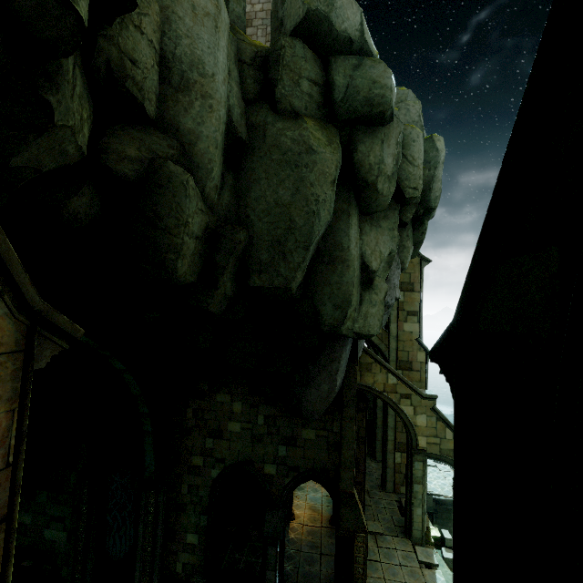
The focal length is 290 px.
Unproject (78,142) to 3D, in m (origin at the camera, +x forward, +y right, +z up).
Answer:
(4.80, -3.50, 2.45)

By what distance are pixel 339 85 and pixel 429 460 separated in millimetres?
27110

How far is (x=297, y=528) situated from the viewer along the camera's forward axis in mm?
15648

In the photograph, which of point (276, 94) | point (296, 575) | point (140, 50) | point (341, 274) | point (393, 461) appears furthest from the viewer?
point (393, 461)

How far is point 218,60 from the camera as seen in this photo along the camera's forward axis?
711 cm

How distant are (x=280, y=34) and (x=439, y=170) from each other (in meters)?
8.46

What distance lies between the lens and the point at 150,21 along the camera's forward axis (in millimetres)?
5824

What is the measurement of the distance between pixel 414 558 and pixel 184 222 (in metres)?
18.2

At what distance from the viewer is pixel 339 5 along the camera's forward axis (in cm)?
846

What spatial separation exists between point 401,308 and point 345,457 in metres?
11.3

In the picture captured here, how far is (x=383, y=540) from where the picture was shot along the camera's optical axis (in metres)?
15.0

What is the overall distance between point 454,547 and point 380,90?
34.4ft

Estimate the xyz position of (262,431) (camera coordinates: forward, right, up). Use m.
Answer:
(12.54, -1.23, -6.01)

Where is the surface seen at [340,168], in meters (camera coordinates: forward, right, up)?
(9.25, 1.55, 3.92)

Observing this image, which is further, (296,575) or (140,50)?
(296,575)

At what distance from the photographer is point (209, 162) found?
7.37 m

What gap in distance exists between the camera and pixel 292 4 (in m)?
8.94

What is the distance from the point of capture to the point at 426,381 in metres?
19.6

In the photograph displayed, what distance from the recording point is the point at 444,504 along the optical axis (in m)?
19.0

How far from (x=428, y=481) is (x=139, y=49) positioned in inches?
1065

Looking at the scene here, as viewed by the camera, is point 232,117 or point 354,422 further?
point 354,422

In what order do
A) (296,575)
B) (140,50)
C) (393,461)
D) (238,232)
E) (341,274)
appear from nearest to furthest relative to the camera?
(140,50) → (238,232) → (341,274) → (296,575) → (393,461)
